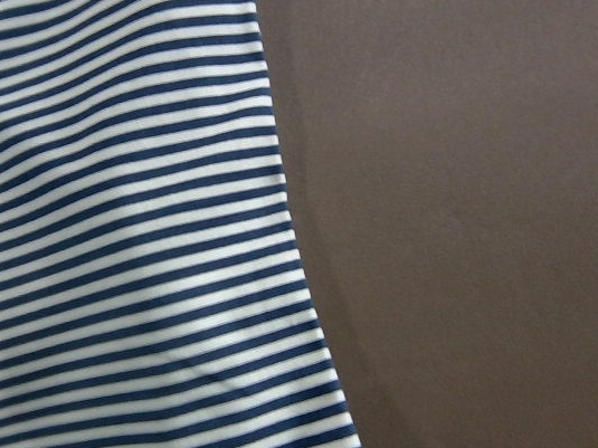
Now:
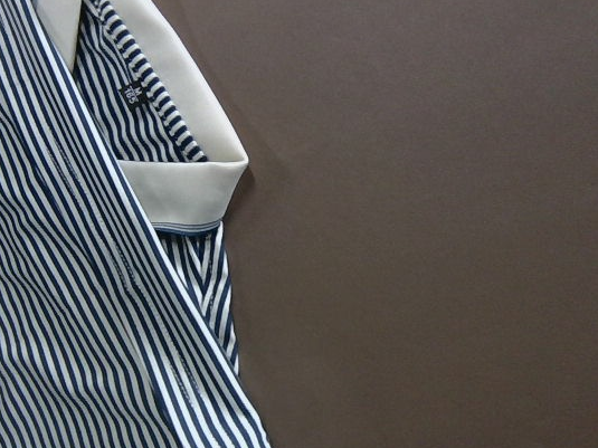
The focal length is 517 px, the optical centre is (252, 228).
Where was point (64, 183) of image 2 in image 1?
moved
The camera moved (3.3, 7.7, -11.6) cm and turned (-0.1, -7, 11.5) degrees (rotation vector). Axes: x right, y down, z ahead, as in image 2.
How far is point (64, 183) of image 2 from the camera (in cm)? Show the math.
Same point in image 1: it moved, so can't triangulate
Estimated depth ≈ 29.3 cm
